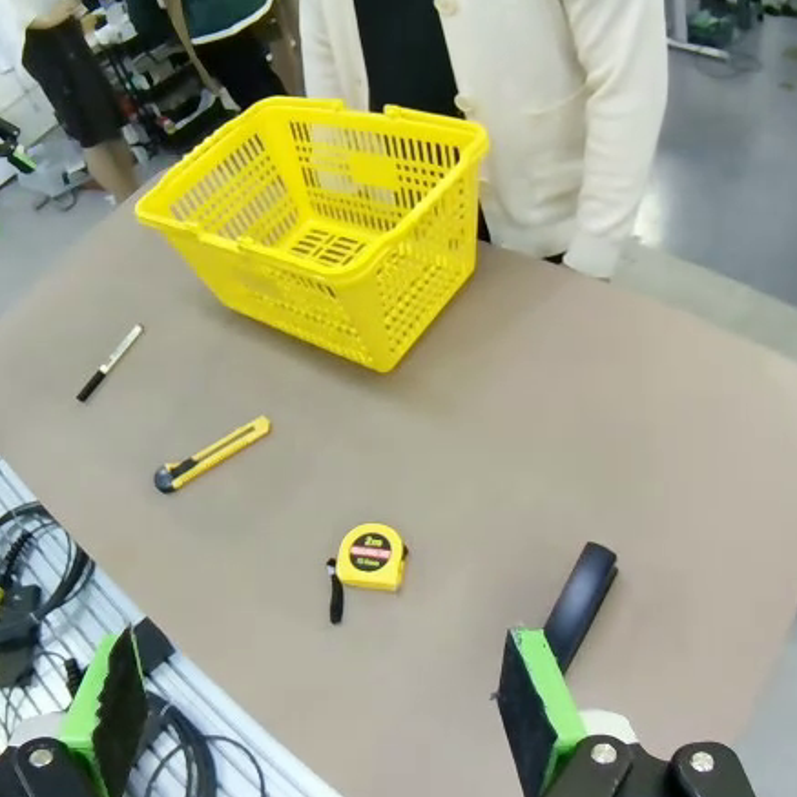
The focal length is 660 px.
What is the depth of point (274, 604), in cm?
60.9
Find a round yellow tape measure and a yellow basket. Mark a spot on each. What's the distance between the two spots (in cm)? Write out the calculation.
Round yellow tape measure: at (372, 551), depth ≈ 58.3 cm
Yellow basket: at (323, 217), depth ≈ 89.1 cm
Difference in the image plane ≈ 41.1 cm
Depth difference = 89.1 - 58.3 = 30.8 cm
Distance = √(difference in the image plane² + depth difference²) = √(41.1² + 30.8²) = 51.4 cm
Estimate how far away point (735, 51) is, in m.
2.415
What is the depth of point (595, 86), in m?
0.599
